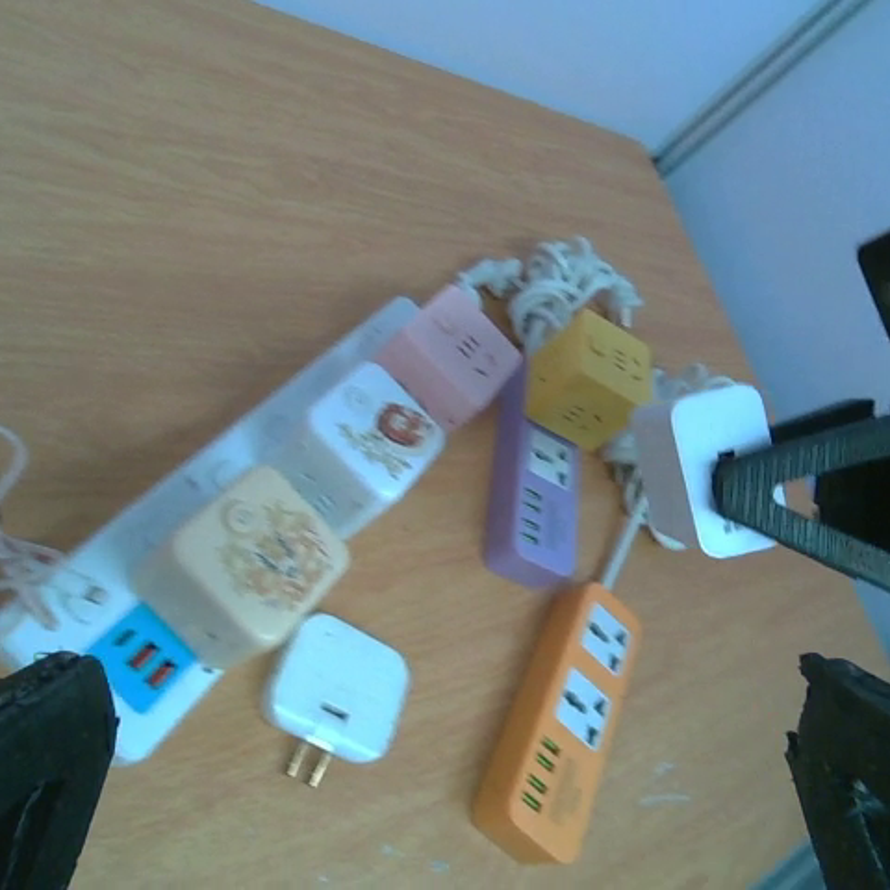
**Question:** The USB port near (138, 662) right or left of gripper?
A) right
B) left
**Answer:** B

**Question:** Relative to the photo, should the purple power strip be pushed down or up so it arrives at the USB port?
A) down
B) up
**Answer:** A

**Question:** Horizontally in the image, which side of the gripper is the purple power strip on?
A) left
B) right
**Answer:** B

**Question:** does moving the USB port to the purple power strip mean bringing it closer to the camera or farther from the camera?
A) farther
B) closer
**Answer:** A

